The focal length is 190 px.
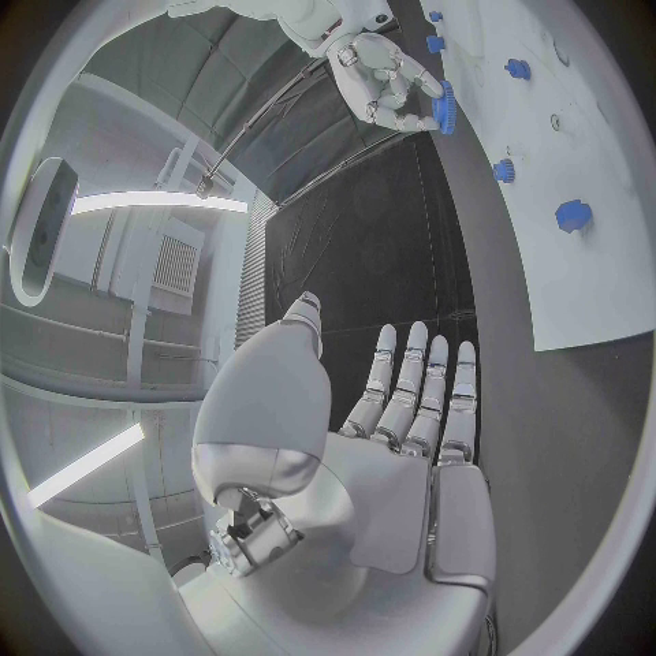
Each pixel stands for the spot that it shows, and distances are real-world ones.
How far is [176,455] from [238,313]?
1.828 m

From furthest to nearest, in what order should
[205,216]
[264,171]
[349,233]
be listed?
[205,216], [264,171], [349,233]

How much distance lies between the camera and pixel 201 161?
1800 mm

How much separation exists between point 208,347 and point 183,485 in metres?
1.698

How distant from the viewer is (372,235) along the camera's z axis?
0.845 meters

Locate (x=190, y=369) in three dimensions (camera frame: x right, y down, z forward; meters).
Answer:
(-1.823, 0.425, 2.008)

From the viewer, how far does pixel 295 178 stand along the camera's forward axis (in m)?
1.242

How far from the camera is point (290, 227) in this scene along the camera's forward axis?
1.269 metres

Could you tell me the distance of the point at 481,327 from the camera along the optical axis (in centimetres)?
30.3

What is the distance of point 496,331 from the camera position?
236 mm

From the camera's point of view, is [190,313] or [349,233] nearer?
[349,233]

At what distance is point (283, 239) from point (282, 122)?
0.670 metres

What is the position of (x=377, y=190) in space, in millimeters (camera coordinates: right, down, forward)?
(241, -564, 830)

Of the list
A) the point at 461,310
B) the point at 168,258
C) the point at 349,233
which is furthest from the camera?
the point at 168,258

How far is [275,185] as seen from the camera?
4.205 ft

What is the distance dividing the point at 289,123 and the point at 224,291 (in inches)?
63.74

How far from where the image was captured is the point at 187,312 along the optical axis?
6.345 feet

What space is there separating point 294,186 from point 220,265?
52.47 inches

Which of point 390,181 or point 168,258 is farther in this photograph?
point 168,258

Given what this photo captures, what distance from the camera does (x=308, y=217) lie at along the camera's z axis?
45.35 inches

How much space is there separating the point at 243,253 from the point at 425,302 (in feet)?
5.785

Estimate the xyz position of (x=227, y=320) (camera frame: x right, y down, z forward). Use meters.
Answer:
(-1.154, -0.078, 1.904)
